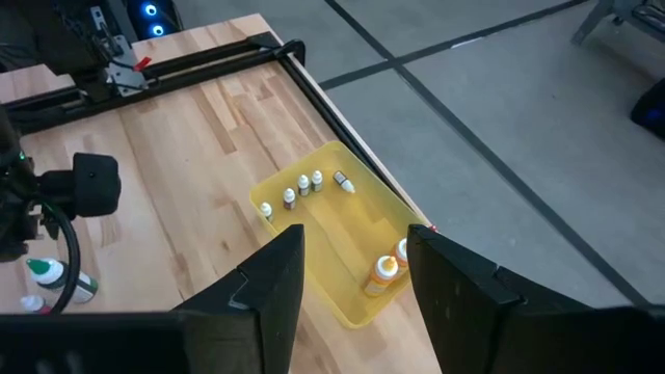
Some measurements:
(1) From fingertips to the green cap, what's the distance, in m?
Solution: 0.443 m from the fingertips.
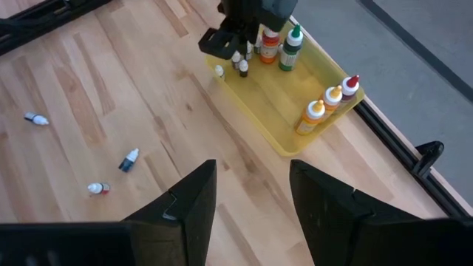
(2) From fingertips to the red cap at (x=352, y=81), what's the distance, in m?
Solution: 0.347 m from the fingertips.
